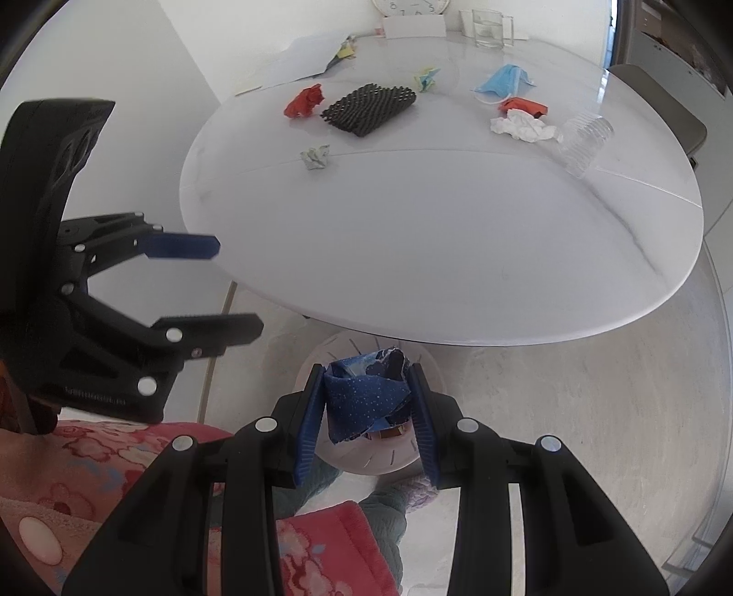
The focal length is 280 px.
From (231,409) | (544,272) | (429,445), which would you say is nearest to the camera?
(429,445)

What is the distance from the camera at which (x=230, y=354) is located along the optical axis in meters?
1.13

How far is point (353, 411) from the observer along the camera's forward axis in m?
0.10

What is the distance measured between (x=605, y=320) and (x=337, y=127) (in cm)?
43.3

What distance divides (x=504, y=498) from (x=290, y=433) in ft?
0.20

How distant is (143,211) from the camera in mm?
720

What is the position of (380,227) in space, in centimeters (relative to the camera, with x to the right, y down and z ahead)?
(1.5, -7.6, 28.3)

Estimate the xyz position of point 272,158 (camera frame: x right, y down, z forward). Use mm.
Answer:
(-147, -226, 387)

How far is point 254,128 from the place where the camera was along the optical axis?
1.502 ft

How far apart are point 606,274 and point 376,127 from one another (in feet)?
1.16

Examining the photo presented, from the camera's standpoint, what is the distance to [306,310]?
0.26 m

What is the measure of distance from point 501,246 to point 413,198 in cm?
10.7

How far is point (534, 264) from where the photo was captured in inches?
9.06

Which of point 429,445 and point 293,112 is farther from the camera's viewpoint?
point 293,112

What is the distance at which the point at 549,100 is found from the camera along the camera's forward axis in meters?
0.33

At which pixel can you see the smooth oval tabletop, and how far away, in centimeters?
(435, 252), 25.7 centimeters

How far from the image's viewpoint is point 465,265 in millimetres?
246

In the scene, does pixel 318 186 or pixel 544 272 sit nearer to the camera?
pixel 544 272
